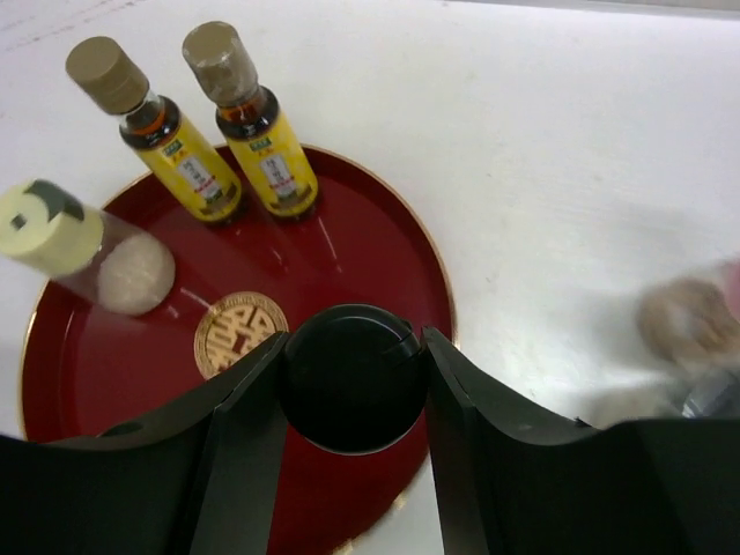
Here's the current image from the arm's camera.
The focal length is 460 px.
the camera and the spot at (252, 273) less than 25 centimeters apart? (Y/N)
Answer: N
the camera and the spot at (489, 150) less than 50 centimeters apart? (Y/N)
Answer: Y
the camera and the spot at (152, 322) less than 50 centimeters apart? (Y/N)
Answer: Y
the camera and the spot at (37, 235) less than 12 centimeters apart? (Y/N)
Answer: N
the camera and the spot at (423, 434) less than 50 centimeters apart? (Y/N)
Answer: Y
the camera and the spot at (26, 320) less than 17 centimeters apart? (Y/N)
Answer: N
